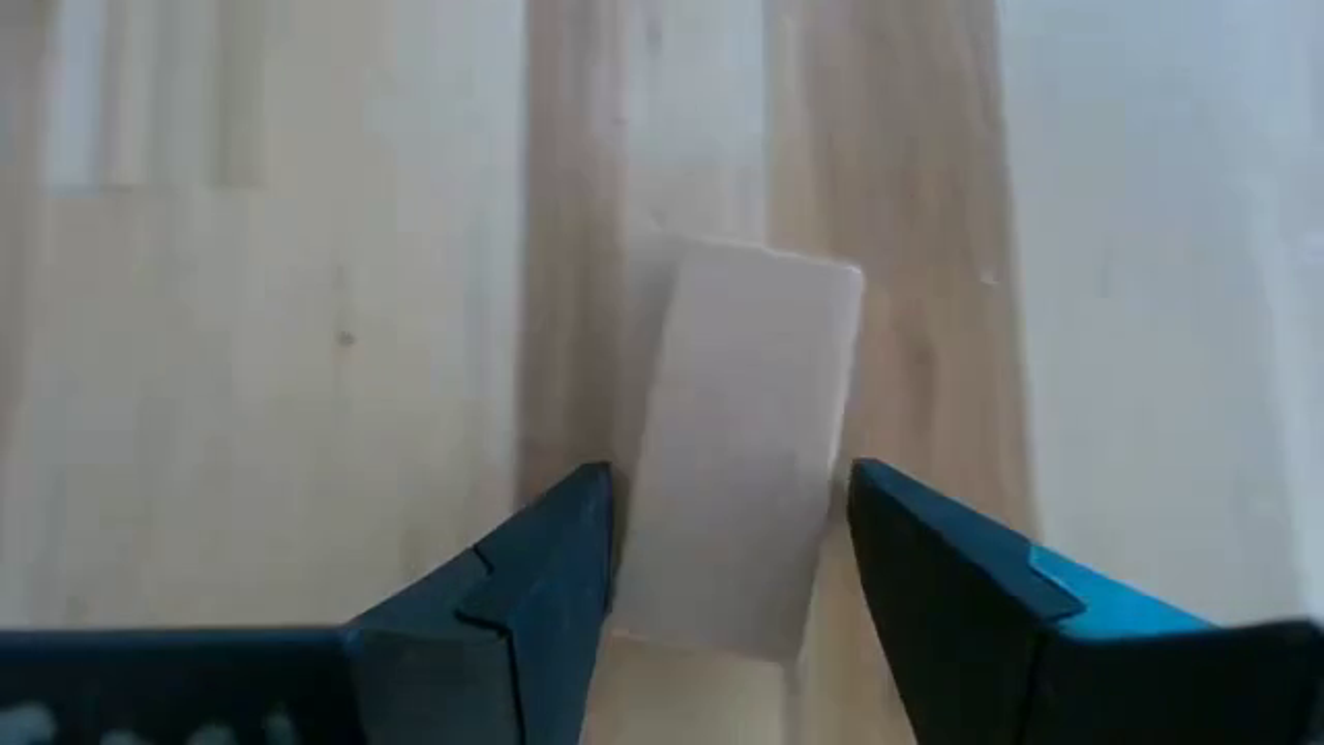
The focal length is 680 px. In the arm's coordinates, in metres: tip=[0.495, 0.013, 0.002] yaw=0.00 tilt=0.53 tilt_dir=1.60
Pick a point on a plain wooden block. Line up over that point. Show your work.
Plain wooden block: pixel (739, 448)
Spot straight below the gripper: (742, 488)
Offset right in the picture ≈ 0.000 m
Offset up in the picture ≈ 0.007 m
Picture right, in the arm's axes = (cos(yaw), sin(yaw)) = (cos(0.00), sin(0.00)) = (1.000, 0.000)
Picture up, in the arm's axes = (-sin(yaw), cos(yaw)) = (0.000, 1.000)
Move = offset right × picture right + offset up × picture up = 0.000 × (1.000, 0.000) + 0.007 × (0.000, 1.000) = (0.000, 0.007) m
Target = tip + move = (0.495, 0.013) + (0.000, 0.007) = (0.495, 0.020) m
Length of the move = √(0.000² + 0.007²) = 0.007 m
Already lined up (within 0.02 m)? 0.007 < 0.02, so yes
